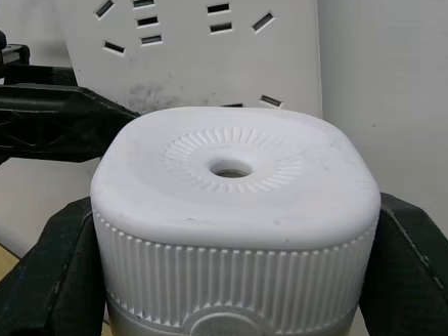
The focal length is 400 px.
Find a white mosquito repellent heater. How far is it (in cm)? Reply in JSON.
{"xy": [232, 222], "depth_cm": 6.5}
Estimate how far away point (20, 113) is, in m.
0.134
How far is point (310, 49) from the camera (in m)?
0.131
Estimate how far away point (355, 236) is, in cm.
6.7
